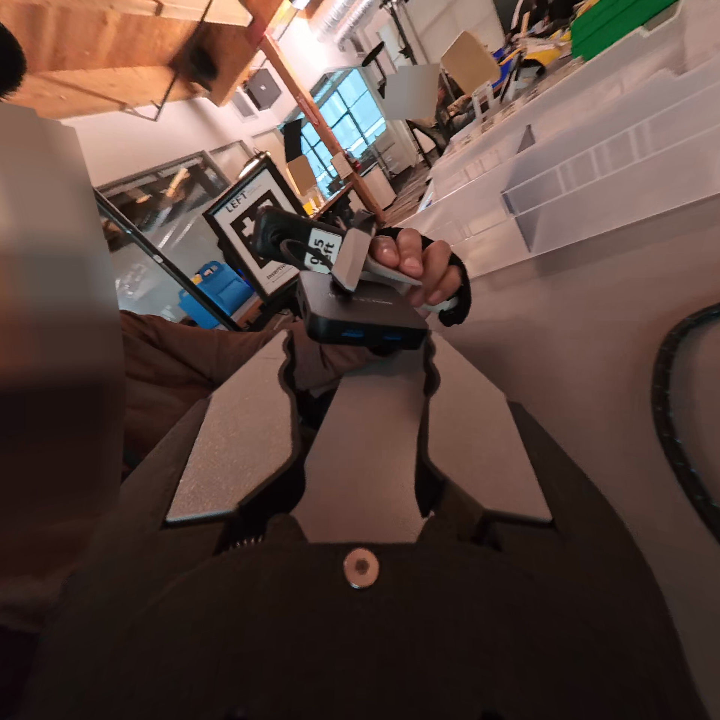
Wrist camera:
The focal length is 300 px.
Operator: What distance separates point [638, 206] from the camera?
Options: 250 millimetres | 152 millimetres | 93 millimetres | 411 millimetres
Robot: 250 millimetres
Operator: Point [497, 223] further away than point [329, 379]?
Options: No | Yes
Robot: No
Operator: Could you tell me how far apart point [702, 201] and point [497, 223] really are?
Options: 206 millimetres | 296 millimetres | 144 millimetres | 424 millimetres
Robot: 144 millimetres
Operator: Guess how far point [702, 201] is from the lens.
Options: 133 millimetres | 231 millimetres | 402 millimetres | 700 millimetres
Robot: 231 millimetres
Operator: What depth does the camera see point [272, 46] at?
Options: 8413 millimetres | 4106 millimetres
Robot: 4106 millimetres
Operator: Estimate how far from the lens point [61, 8] is.
Options: 5701 millimetres | 1202 millimetres | 2617 millimetres | 552 millimetres
Robot: 2617 millimetres
